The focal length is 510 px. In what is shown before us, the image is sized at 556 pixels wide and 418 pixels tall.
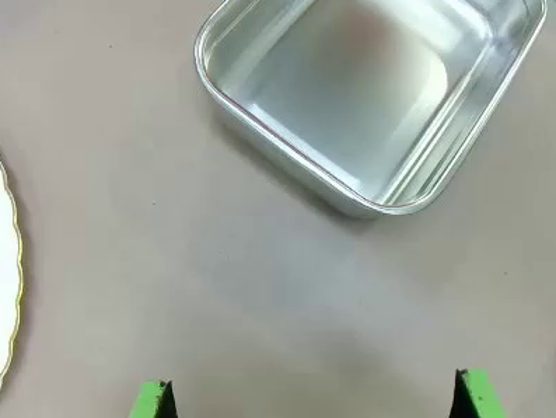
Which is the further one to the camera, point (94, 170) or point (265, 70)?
point (265, 70)

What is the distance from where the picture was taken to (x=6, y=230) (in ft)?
0.746

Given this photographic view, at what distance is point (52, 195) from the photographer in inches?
9.74

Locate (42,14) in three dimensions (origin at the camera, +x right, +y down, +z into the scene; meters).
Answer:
(-0.141, -0.119, 0.268)

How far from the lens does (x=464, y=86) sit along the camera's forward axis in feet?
0.932

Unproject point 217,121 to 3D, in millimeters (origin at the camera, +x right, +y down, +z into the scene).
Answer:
(-32, -47, 266)

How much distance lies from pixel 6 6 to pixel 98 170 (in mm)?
131

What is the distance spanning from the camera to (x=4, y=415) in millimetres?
221

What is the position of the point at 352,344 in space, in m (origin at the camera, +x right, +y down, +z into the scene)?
(0.038, 0.069, 0.250)

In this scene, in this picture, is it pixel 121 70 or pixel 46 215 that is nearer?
pixel 46 215

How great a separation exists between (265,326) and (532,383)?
0.161m

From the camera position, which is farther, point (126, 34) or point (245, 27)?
point (126, 34)

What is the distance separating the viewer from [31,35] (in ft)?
0.866

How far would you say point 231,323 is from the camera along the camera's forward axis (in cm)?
24.5

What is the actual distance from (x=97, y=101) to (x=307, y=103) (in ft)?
0.377

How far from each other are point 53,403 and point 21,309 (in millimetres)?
51

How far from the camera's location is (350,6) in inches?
11.37

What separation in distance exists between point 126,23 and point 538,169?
260mm

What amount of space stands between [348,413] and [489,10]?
0.827ft

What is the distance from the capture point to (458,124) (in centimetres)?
26.1

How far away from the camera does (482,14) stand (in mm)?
288
